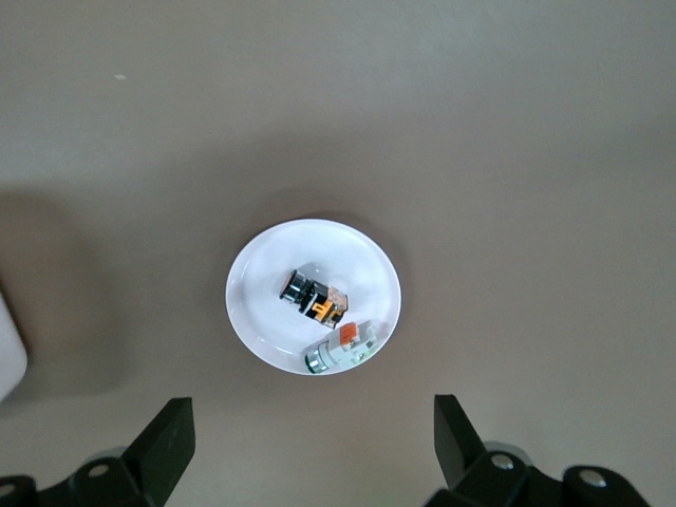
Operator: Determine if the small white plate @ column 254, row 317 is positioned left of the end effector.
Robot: Yes
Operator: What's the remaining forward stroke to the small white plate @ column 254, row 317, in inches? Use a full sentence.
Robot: Along the gripper's pointing direction, the small white plate @ column 254, row 317 lies ahead of the fingertips by 11.3 inches.
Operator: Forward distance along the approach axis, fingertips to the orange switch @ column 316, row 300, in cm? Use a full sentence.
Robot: The axial distance from the jaws to the orange switch @ column 316, row 300 is 24.8 centimetres.
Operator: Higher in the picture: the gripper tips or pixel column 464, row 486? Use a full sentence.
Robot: In the picture, the gripper tips appear higher than pixel column 464, row 486.
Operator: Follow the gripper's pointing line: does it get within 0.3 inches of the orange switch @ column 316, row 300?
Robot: No
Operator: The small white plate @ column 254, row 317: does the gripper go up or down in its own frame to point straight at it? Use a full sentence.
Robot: In the gripper frame, the vertical direction toward the small white plate @ column 254, row 317 is down.
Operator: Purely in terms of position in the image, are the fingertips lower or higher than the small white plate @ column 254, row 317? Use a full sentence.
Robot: In the image, the fingertips appear lower than the small white plate @ column 254, row 317.
